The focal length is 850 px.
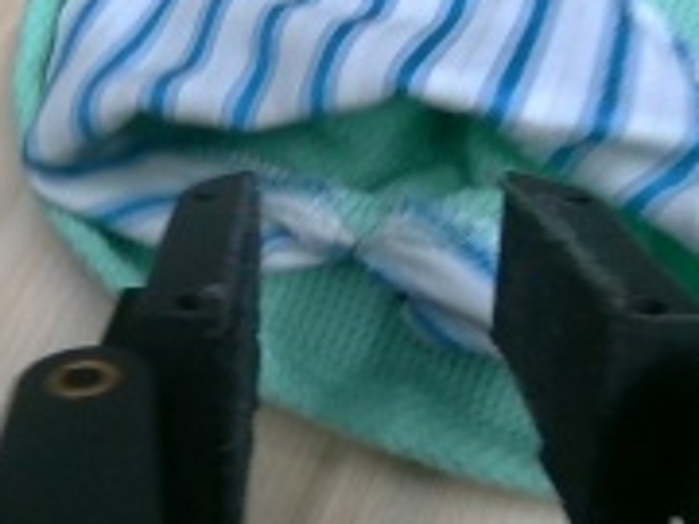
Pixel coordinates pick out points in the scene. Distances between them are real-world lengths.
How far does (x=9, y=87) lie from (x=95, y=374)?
11.7cm

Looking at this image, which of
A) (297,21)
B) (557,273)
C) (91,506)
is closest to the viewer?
(91,506)

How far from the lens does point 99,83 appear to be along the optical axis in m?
0.139

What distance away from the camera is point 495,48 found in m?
0.134

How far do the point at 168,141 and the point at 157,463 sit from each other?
0.087m

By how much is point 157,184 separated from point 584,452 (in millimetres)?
88

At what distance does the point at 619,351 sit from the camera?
75mm

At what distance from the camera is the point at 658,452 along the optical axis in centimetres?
7.8

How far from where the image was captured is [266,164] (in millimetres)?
144

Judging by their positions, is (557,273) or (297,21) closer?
(557,273)

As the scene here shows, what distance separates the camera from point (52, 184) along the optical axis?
0.148m

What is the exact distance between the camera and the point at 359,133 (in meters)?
0.144

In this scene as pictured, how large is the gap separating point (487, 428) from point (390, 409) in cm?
1.6

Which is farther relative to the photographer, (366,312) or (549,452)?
(366,312)

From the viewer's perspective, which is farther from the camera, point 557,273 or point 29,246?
point 29,246

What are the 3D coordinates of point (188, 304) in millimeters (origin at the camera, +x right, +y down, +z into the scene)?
(-15, 4, 76)

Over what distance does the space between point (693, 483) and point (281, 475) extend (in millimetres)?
84

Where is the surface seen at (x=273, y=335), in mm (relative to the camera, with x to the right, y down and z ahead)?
(-13, 13, 148)

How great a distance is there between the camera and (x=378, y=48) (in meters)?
0.135

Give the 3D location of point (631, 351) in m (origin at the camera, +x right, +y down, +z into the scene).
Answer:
(0.024, 0.008, 0.075)

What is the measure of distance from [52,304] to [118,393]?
93 mm

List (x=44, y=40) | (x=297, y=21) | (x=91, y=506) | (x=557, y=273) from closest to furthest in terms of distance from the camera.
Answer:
(x=91, y=506) < (x=557, y=273) < (x=297, y=21) < (x=44, y=40)

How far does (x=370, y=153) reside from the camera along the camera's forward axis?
0.146m
